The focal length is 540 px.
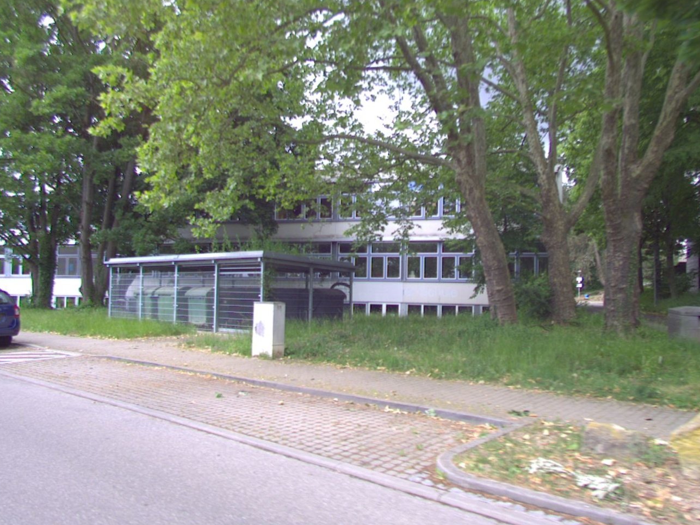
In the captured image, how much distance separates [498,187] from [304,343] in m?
7.74

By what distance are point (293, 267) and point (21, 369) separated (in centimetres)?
817

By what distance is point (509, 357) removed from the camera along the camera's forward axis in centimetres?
942

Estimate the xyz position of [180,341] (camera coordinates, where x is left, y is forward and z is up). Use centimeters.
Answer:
(489, 1571, -223)

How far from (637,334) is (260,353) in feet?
26.5

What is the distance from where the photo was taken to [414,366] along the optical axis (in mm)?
9339

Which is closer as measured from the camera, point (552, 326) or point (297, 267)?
point (552, 326)

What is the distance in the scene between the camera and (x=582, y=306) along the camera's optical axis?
16.4m

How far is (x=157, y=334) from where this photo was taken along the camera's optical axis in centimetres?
1608

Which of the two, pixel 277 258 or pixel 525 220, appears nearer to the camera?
pixel 277 258

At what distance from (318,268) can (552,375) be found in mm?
10928

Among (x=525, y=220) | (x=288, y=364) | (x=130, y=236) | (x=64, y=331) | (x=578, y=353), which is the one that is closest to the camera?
(x=578, y=353)

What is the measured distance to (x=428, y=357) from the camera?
10.2 meters

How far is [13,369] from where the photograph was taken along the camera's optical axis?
10.3 m

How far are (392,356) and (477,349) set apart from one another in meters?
1.65

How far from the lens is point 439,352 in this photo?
35.5 ft

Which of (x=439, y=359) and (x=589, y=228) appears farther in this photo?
(x=589, y=228)

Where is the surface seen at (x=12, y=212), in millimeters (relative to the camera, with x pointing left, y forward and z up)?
(20585, 33500, 2940)

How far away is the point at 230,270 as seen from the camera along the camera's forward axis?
19.0 meters

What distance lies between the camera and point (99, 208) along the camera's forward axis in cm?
3042

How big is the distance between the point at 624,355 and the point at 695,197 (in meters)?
23.6

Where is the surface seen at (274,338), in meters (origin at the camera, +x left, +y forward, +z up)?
(1.47, 10.59, -1.45)

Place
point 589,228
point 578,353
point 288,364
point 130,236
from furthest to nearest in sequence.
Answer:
point 130,236, point 589,228, point 288,364, point 578,353
